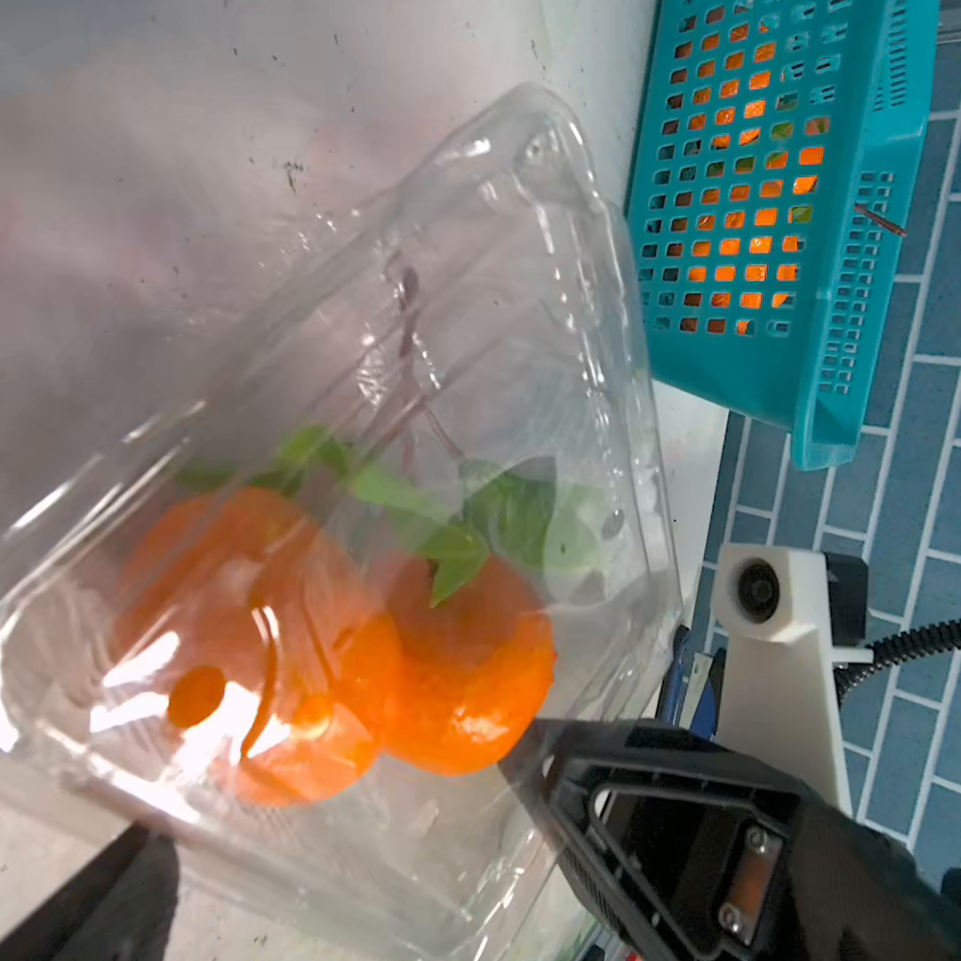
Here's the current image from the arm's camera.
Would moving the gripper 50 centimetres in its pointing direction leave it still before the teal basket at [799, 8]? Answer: no
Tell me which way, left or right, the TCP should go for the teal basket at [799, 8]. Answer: right
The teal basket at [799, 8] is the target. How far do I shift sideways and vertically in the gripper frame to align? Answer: right by 12.6 centimetres, then up by 12.4 centimetres
